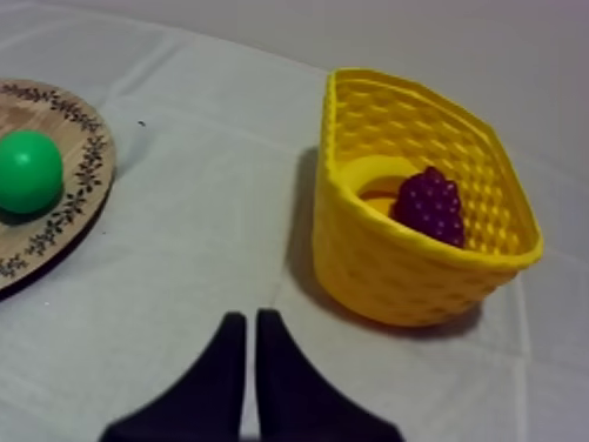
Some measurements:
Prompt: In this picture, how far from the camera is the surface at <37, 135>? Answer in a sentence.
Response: Measured from the camera, the surface at <37, 135> is 0.296 meters away.

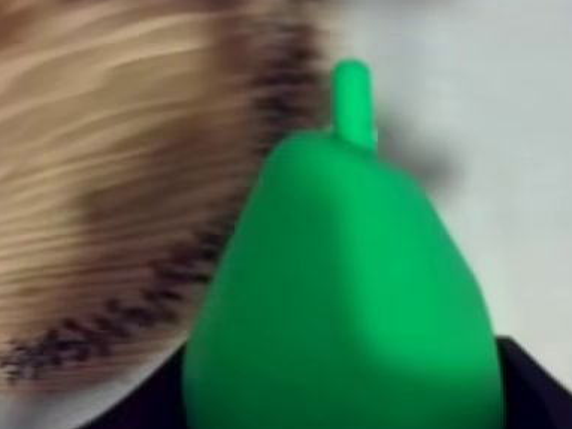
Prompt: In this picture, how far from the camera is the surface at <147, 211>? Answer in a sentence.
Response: Measured from the camera, the surface at <147, 211> is 0.241 meters away.

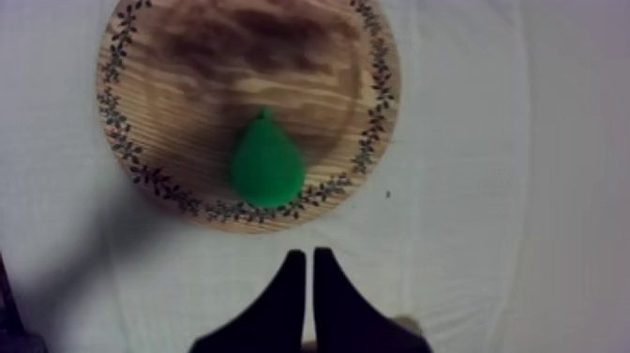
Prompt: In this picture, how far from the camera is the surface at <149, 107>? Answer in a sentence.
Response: Measured from the camera, the surface at <149, 107> is 0.296 meters away.

